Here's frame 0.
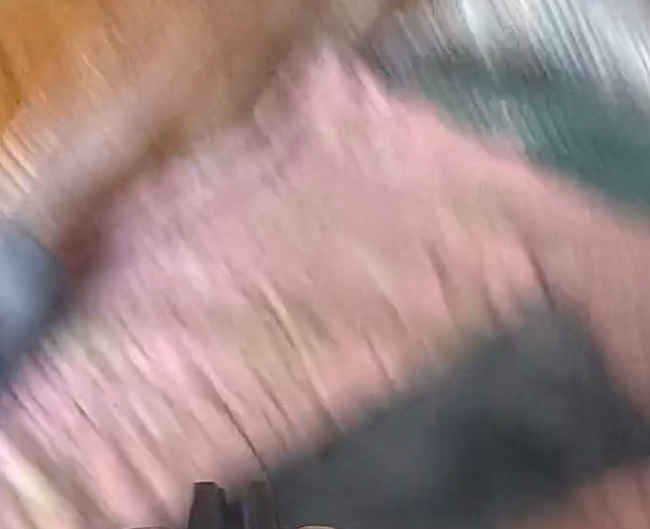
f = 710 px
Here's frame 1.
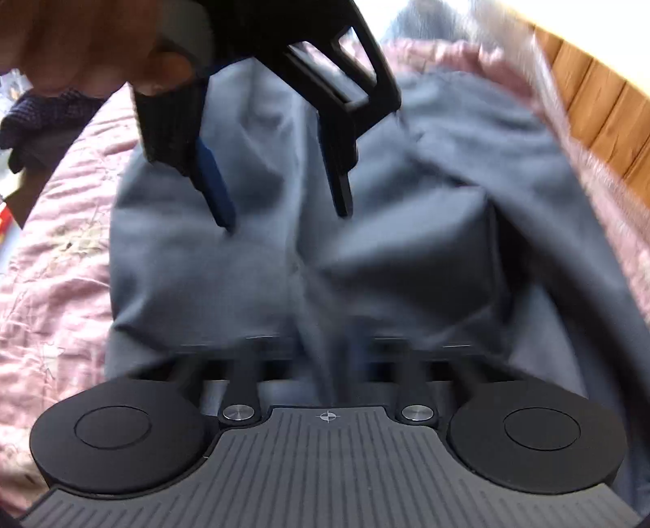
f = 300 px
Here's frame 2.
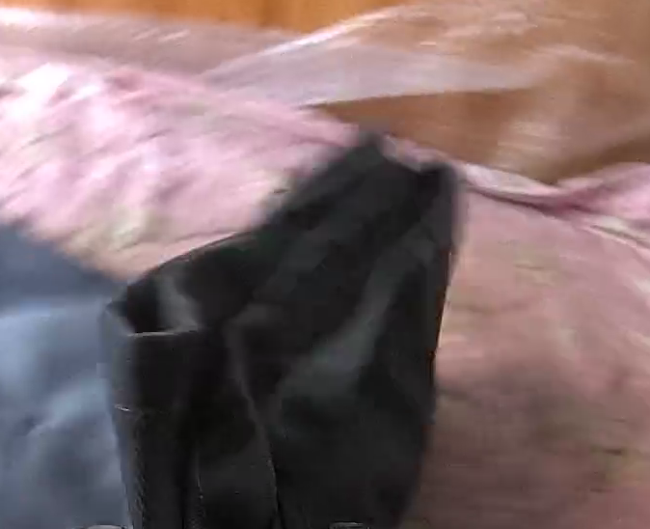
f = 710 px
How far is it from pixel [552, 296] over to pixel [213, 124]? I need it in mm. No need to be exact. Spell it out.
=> two hundred thirty-eight millimetres
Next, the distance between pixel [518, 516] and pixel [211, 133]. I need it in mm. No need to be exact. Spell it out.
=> three hundred seven millimetres
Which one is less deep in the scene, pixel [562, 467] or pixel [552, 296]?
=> pixel [562, 467]
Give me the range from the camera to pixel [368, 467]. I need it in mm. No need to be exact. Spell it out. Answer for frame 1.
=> forty-four millimetres
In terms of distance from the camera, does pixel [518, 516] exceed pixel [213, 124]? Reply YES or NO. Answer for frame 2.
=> NO
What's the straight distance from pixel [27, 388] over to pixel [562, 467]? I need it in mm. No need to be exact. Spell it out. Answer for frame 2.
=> two hundred five millimetres
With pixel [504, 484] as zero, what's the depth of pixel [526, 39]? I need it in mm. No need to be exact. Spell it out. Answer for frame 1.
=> three hundred sixty-five millimetres
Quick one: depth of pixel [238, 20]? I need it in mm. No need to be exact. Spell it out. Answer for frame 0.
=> five hundred sixty-one millimetres
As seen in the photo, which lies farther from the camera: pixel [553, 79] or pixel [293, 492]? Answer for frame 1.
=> pixel [553, 79]
